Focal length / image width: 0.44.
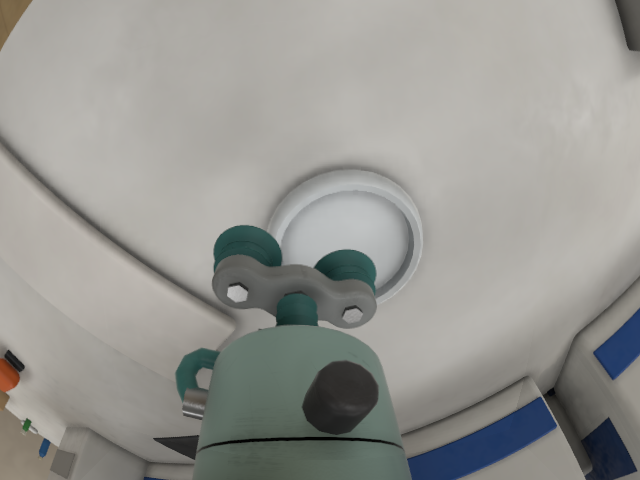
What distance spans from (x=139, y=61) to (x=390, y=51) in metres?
0.186

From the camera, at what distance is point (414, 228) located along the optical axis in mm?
213

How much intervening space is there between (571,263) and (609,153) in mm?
161

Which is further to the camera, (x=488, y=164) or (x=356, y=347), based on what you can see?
(x=488, y=164)

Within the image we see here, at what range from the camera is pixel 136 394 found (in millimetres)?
355

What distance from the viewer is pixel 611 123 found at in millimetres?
183

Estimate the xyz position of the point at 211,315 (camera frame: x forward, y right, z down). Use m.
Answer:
(0.249, -0.104, 0.073)

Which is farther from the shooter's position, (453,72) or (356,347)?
(453,72)

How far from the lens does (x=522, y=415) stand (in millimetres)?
359

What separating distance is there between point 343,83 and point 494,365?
46.5cm

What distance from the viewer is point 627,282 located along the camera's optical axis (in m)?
0.337

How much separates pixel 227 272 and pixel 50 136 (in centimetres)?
24.8

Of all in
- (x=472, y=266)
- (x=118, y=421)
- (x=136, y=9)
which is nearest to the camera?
(x=136, y=9)

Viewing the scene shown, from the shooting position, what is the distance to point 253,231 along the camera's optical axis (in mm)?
120

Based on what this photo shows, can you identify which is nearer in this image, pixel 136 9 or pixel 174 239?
pixel 136 9

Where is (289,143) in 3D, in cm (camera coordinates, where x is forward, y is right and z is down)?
(19.3, -2.2, -7.0)

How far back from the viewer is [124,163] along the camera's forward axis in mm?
186

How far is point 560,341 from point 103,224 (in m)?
0.730

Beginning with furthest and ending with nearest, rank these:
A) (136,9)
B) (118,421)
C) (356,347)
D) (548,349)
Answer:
(118,421) → (548,349) → (136,9) → (356,347)

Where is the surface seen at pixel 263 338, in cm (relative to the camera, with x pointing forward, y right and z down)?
(6.3, -1.3, 2.3)

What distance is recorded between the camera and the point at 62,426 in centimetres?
53.2

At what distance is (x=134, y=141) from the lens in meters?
0.179

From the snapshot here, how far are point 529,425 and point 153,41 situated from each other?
2.408ft
